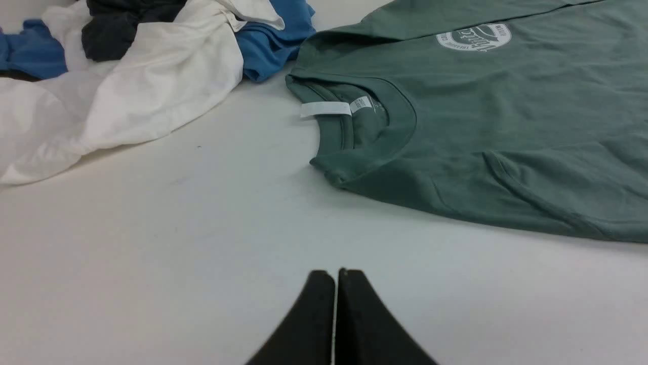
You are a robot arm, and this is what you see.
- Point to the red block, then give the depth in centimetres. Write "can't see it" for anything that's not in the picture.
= can't see it
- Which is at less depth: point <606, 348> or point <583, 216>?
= point <606, 348>
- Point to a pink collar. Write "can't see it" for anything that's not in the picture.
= can't see it
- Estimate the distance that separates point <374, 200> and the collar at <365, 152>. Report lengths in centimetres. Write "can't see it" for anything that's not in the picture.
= 5.7
